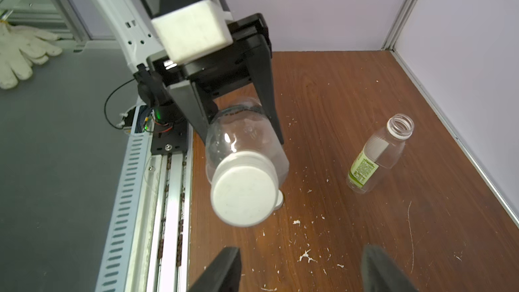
Against the yellow-green label, in depth from the camera, the white cap seen at (244, 191) is closer.
the depth move for the bottle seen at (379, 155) to reach the white cap seen at (244, 191), relative to the camera, is closer
Answer: to be horizontally centred in the photo, the yellow-green label moves left.
compared to the bottle, the white cap seen at (244, 191) is more to the left in this shot.
